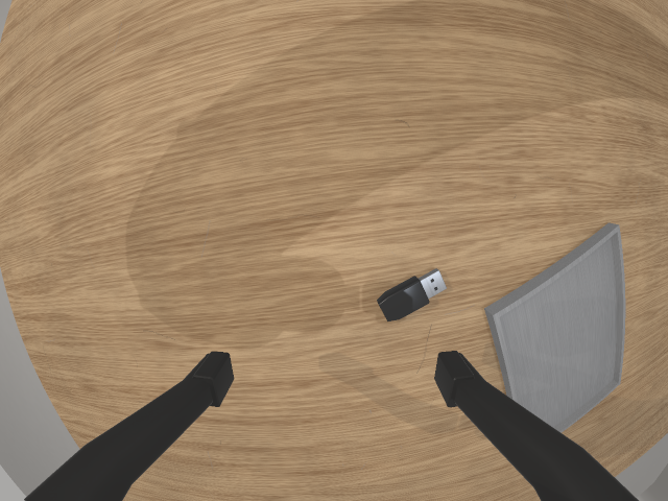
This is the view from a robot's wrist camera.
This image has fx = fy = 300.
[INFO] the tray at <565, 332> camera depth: 0.167 m.
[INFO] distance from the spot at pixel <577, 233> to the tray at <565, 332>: 0.072 m.
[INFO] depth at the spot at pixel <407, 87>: 0.138 m.
